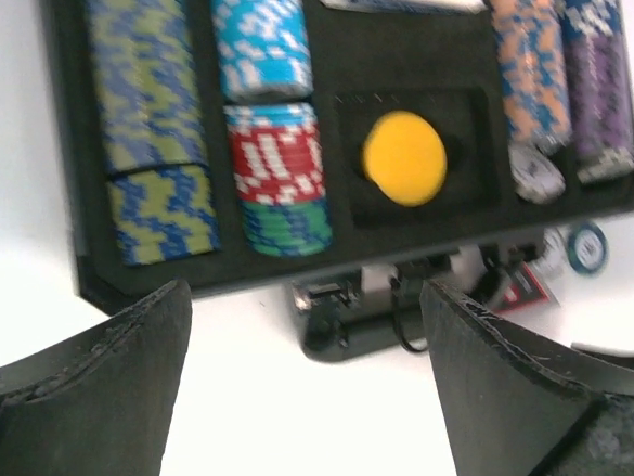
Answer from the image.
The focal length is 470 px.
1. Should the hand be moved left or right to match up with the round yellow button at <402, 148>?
Going by the photo, right.
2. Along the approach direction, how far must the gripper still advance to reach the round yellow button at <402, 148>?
0.113 metres forward.
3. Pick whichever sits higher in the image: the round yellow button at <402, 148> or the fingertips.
In the image, the round yellow button at <402, 148> appears higher than the fingertips.
